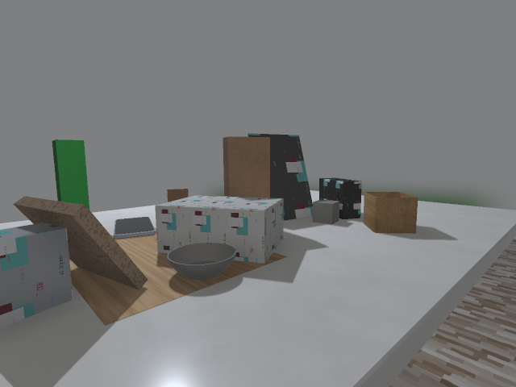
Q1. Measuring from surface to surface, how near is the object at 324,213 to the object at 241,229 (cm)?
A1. 16

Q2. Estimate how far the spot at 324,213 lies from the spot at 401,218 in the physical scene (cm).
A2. 15

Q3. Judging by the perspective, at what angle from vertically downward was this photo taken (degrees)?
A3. 83

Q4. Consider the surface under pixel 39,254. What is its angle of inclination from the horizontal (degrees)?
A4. 90

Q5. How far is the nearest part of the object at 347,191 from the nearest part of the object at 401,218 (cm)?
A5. 4

